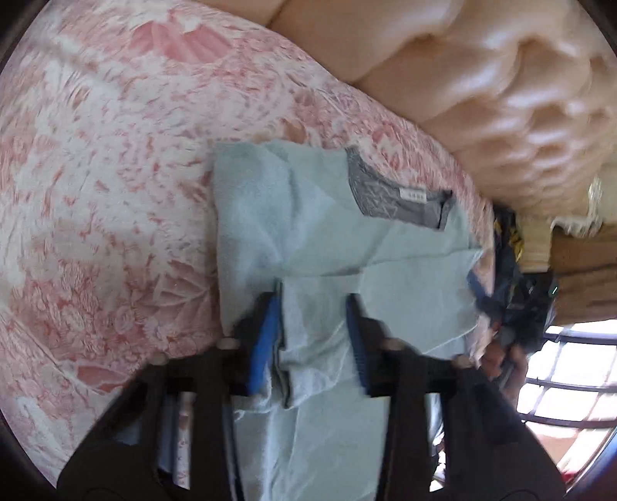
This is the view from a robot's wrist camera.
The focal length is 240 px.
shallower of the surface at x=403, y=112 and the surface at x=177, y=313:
the surface at x=177, y=313
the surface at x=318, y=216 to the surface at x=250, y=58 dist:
128 mm
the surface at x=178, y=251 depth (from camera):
96 mm
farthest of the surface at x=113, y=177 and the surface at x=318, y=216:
the surface at x=318, y=216
